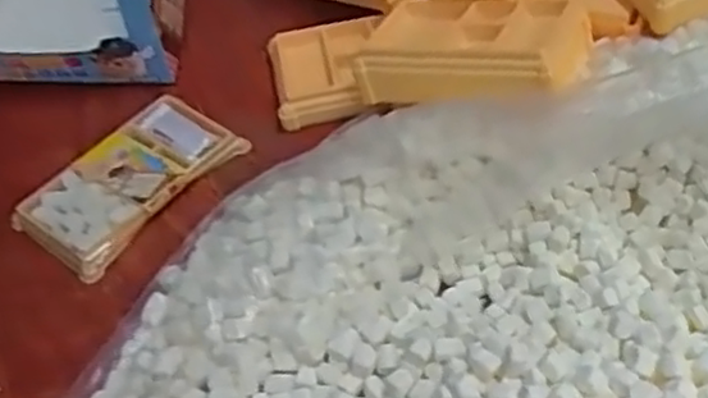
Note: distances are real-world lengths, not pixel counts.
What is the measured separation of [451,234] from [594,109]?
0.117 m

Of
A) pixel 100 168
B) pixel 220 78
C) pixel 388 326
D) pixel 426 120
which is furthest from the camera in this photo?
pixel 220 78

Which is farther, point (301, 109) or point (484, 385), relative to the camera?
point (301, 109)

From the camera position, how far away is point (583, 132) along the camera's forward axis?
0.465 metres

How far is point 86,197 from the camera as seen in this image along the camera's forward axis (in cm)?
57.0

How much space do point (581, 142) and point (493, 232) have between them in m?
0.076

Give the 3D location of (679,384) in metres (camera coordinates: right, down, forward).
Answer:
(0.156, 0.090, 0.373)

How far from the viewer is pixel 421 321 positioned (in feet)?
1.532

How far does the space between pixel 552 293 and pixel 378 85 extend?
190 millimetres

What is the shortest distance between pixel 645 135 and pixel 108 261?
0.339 metres

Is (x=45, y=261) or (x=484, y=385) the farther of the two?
(x=45, y=261)

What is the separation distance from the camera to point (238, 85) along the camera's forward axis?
65.9cm

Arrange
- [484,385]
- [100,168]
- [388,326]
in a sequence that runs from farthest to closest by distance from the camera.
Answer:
[100,168], [388,326], [484,385]

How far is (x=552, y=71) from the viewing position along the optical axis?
0.496m

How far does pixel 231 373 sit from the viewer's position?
0.459 metres

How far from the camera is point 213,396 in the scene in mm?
458

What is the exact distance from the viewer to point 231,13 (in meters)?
0.696

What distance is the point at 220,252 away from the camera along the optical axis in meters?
0.504

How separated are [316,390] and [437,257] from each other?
4.25 inches

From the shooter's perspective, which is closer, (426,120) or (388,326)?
(388,326)

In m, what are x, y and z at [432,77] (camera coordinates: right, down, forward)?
(0.052, -0.079, 0.534)

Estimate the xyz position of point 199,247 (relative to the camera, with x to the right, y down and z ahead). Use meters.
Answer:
(-0.092, 0.030, 0.524)

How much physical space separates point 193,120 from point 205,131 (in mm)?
16
